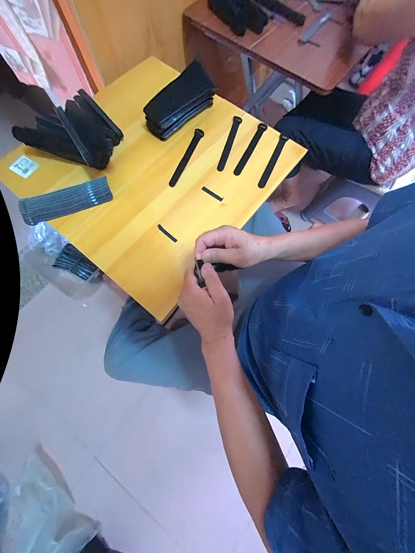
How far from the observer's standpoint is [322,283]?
0.887 feet

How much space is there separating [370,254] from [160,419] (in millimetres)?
1129

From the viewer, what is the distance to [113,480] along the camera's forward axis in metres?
0.752

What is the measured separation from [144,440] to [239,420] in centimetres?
90.9

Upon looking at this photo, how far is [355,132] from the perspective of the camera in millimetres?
623

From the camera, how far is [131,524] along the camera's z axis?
2.314ft

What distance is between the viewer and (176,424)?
93.1 cm

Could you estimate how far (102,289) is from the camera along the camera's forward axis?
887 millimetres

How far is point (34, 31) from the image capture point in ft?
1.568

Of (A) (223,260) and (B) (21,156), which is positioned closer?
(A) (223,260)

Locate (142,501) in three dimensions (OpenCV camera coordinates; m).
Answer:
(-0.248, 0.858, 0.693)

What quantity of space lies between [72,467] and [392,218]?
48.37 inches

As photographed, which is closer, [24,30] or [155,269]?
[155,269]

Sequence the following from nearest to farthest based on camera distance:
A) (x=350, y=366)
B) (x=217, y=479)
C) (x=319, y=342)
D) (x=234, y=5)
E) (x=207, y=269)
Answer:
(x=350, y=366)
(x=319, y=342)
(x=207, y=269)
(x=234, y=5)
(x=217, y=479)

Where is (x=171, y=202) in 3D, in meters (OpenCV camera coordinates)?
(-0.088, -0.181, 0.447)

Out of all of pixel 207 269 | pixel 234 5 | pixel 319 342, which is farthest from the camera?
pixel 234 5

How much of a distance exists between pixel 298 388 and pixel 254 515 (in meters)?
0.174

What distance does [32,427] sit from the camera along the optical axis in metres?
0.698

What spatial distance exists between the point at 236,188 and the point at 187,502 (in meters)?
1.150

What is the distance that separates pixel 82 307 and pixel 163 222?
701 millimetres

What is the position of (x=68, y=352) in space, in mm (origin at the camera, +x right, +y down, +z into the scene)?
(-618, 339, 808)

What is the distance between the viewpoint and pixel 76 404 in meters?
0.800

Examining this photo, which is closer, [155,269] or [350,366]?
[350,366]
